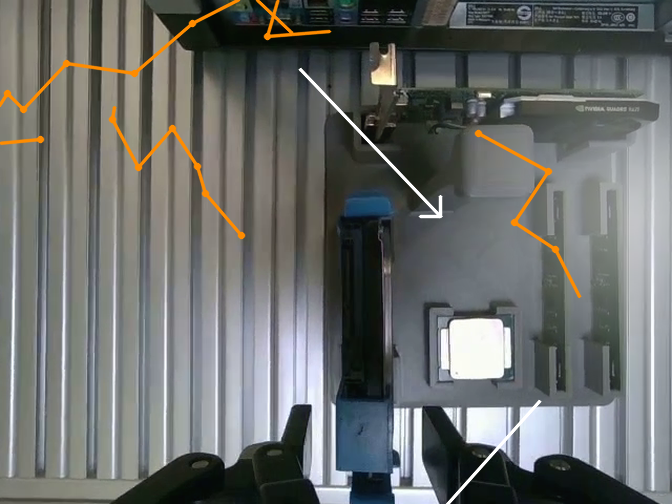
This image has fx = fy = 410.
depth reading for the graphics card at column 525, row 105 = 219 millimeters
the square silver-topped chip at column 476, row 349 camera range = 276 millimeters
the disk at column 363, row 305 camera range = 148 millimeters
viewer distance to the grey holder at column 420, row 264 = 290 millimeters
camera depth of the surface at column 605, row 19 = 283 millimeters
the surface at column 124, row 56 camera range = 304 millimeters
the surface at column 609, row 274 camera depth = 269 millimeters
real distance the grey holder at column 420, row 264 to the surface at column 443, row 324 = 44 millimeters
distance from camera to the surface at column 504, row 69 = 302 millimeters
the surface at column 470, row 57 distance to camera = 302 millimeters
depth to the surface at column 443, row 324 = 281 millimeters
